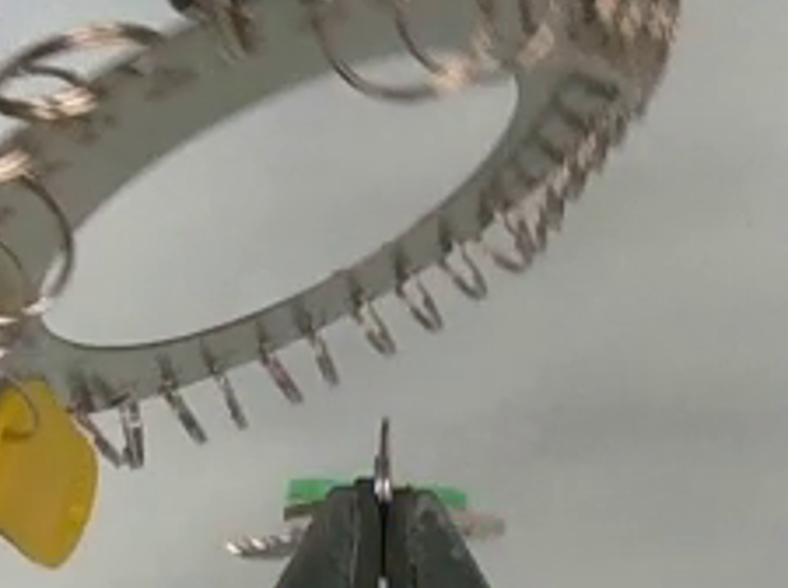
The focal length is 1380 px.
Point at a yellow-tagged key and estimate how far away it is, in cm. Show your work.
Pixel: (26, 474)
Edge pixels: (10, 541), (51, 393)
Apparent size = sqrt((51 - 10)^2 + (541 - 393)^2) = 154 px
Physical size ≈ 2.5 cm
Distance from the camera = focal length * physical size / apparent size = 1380 * 2.5 / 154 = 22.4 cm
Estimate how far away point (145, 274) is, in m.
0.407
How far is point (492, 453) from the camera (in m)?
0.388
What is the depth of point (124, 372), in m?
0.231
